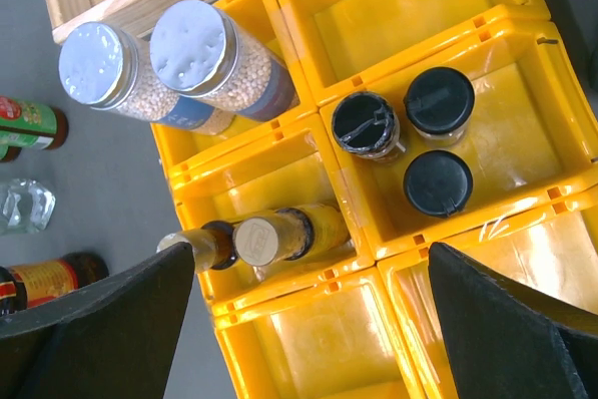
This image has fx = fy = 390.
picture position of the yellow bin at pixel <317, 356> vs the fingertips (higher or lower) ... lower
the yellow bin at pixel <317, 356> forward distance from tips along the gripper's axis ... 4.2 cm
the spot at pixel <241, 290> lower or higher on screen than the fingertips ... lower
